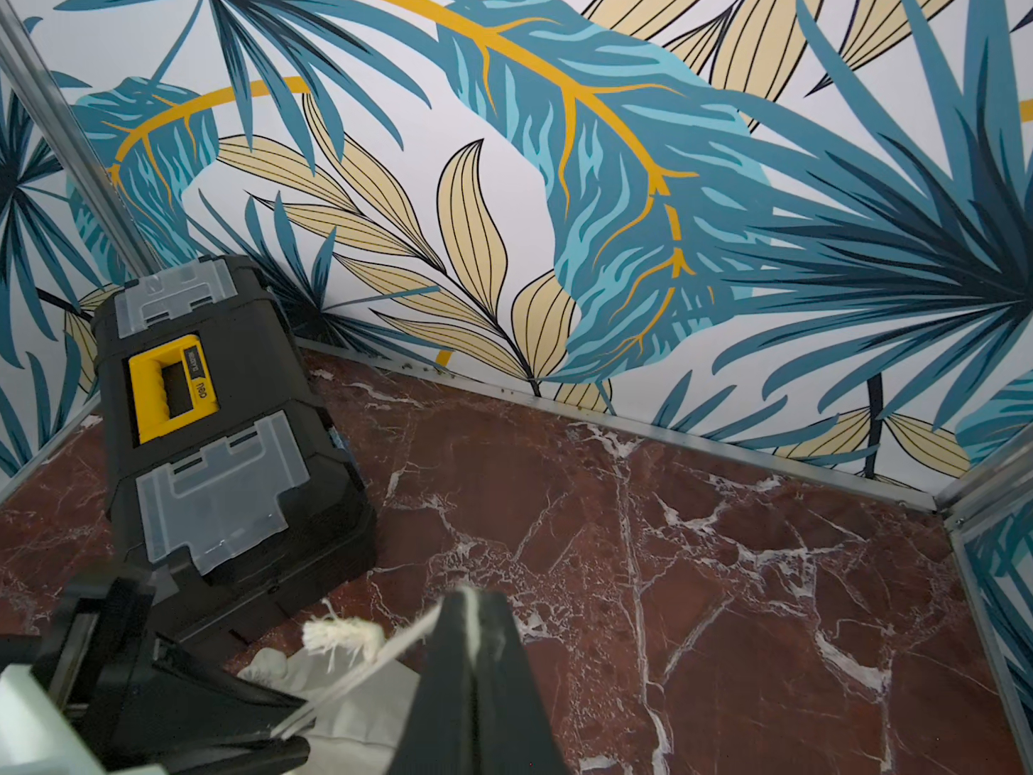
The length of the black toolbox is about 16.3 inches.
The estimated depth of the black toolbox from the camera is 15.7 inches.
